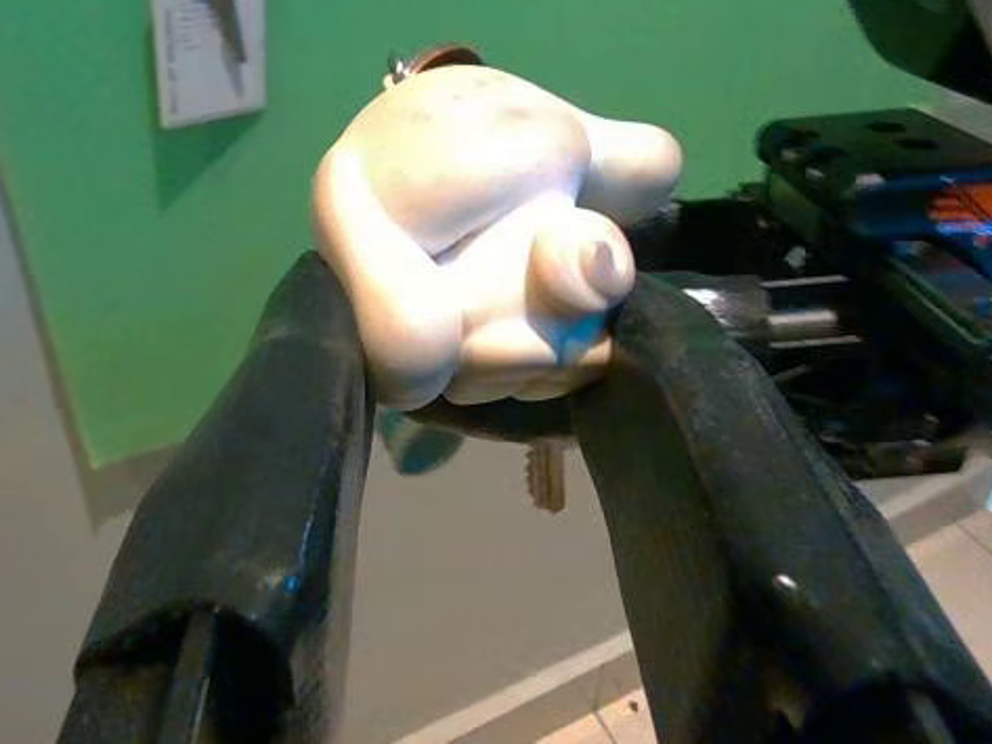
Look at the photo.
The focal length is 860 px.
Query: Looking at the picture, what's the actual width of the white charm, in m? No need to be exact. Tell me briefly.
Result: About 0.04 meters across.
Query: Need depth of the white charm from the camera. Measure in m. No need to be exact. Tell me briefly.
Result: The depth is 0.09 meters.
